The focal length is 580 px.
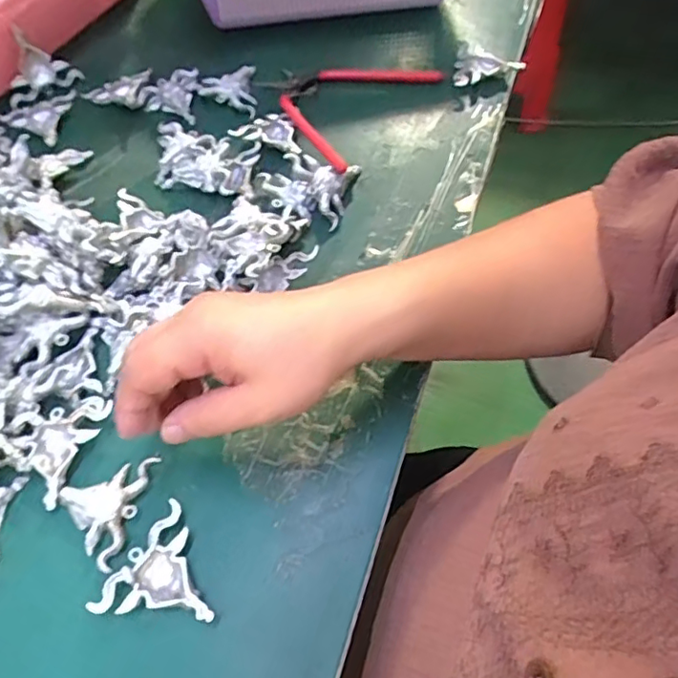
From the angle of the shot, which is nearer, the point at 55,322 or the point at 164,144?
the point at 55,322

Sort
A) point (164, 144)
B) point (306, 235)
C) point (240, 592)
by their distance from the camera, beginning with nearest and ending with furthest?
point (240, 592)
point (306, 235)
point (164, 144)

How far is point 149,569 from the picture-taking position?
30.2cm

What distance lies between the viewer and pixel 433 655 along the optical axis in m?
0.275

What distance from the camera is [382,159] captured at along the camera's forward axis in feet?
1.473

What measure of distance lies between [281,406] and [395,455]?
9.7 centimetres

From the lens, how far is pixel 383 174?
444mm

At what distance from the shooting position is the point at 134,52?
0.523 meters

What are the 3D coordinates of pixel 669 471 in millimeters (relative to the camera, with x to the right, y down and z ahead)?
(98, 39, 173)

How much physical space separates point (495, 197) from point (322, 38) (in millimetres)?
854

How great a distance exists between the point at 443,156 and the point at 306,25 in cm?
20.0

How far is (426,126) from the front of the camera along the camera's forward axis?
1.532ft

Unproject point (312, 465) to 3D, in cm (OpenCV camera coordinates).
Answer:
(-1.5, 7.2, 33.2)

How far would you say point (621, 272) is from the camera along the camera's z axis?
304mm

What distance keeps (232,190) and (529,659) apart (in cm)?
34.3

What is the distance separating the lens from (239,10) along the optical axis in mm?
509

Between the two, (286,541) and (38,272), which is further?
(38,272)

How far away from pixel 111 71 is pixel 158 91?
3.26 inches

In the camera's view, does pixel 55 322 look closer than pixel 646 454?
No

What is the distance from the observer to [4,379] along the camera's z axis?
13.57 inches

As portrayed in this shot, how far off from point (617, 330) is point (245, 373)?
0.202 meters

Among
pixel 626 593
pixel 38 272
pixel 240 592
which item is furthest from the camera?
pixel 38 272

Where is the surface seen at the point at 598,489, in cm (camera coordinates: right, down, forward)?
(8.4, 4.9, 19.0)
